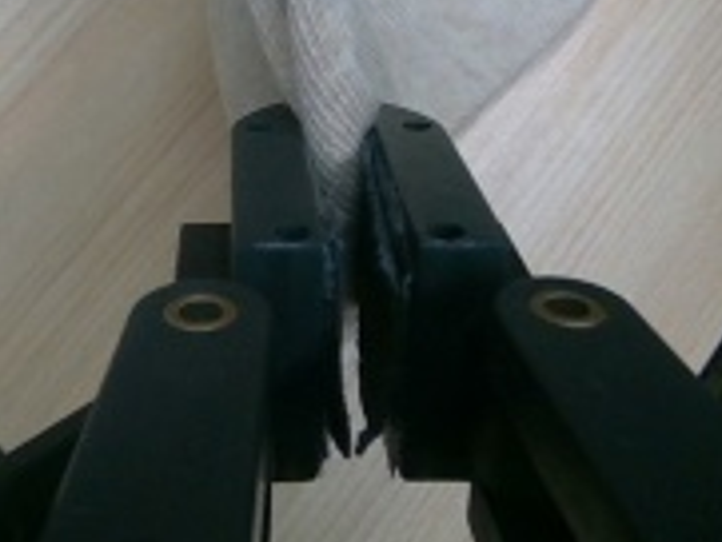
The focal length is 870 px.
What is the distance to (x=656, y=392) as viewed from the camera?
6.7cm

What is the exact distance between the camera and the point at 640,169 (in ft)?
0.600

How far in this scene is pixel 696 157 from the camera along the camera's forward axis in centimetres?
18.7

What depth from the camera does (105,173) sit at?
14.8 centimetres

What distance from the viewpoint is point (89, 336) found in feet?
0.485

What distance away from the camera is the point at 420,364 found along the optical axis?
8.2cm

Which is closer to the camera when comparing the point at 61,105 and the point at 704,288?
the point at 61,105

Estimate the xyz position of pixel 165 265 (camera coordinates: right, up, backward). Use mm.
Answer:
(-35, 1, -152)

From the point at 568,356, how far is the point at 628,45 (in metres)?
0.130

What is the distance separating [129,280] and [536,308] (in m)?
0.093

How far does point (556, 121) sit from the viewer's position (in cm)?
17.7

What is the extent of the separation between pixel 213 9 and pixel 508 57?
0.060m

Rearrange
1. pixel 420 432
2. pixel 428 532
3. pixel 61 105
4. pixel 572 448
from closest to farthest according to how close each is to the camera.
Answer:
pixel 572 448, pixel 420 432, pixel 61 105, pixel 428 532

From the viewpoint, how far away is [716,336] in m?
0.189

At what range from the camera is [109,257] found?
149mm

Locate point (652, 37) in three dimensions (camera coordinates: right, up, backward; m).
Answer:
(0.060, 0.049, -0.184)

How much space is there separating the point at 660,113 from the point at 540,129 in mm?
28

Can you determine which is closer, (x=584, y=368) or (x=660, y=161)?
(x=584, y=368)

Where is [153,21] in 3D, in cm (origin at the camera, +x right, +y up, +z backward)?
(-3.7, 4.5, -15.0)

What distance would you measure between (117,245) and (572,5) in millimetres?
102

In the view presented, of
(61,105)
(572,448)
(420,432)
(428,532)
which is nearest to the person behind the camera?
(572,448)

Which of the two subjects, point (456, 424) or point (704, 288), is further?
point (704, 288)

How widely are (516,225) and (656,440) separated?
0.114 metres
